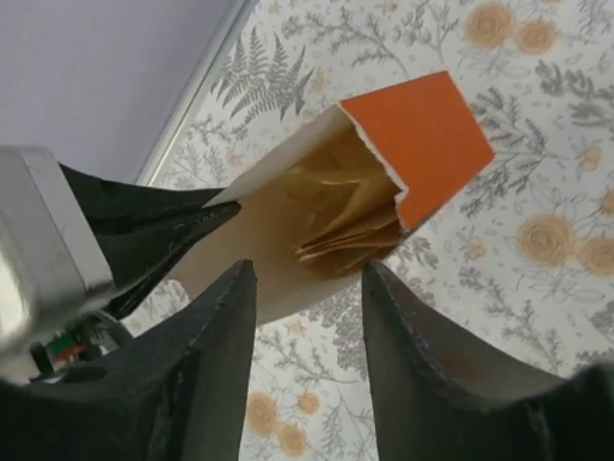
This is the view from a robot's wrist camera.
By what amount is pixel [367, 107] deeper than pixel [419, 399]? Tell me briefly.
6.1 in behind.
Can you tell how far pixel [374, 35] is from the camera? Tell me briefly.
Approximately 19.7 in.
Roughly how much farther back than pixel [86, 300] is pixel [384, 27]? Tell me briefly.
14.7 in behind.
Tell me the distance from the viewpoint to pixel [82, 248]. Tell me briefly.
Roughly 4.8 in.
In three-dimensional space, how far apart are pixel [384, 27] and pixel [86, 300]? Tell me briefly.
roughly 17.4 in
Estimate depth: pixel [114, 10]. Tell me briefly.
About 22.2 in.
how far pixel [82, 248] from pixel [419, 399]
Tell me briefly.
Somewhere around 3.4 in.
